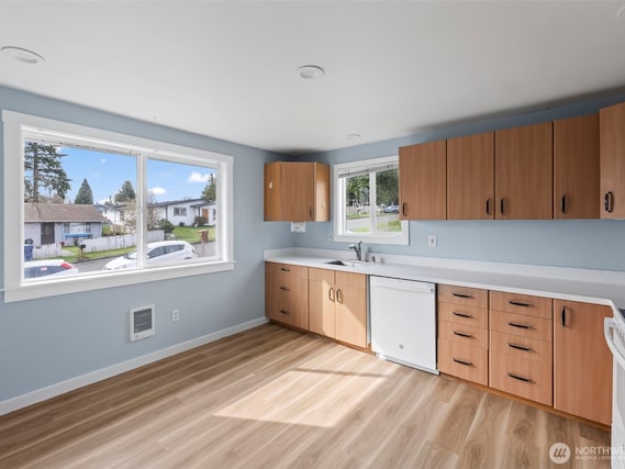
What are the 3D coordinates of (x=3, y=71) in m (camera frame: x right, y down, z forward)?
(-1.96, -1.03, 1.95)

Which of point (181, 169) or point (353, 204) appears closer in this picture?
point (181, 169)

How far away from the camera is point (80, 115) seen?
2.55 m

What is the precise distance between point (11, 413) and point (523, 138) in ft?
14.3

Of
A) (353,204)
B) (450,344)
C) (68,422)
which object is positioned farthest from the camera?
(353,204)

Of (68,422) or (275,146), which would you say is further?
(275,146)

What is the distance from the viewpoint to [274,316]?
4.19m

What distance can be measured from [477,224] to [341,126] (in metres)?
1.64

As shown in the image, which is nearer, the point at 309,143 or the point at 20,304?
the point at 20,304

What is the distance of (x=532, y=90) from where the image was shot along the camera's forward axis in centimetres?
240

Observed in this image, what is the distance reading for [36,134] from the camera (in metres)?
2.42

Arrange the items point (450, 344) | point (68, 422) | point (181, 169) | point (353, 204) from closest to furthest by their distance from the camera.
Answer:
point (68, 422)
point (450, 344)
point (181, 169)
point (353, 204)

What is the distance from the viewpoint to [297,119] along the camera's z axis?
2.97 meters

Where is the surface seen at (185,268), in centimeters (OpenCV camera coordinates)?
(-135, 36, 334)

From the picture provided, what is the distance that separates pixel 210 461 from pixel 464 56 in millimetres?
2770

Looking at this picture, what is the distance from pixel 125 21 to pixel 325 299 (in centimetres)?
296

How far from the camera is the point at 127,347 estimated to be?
9.54 ft

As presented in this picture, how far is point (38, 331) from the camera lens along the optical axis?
7.75 ft

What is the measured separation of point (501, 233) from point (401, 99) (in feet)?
5.15

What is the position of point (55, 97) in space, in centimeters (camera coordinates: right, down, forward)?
(-197, -105, 237)

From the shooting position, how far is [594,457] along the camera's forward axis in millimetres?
1959

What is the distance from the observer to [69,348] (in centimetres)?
252

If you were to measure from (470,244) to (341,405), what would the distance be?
1.96m
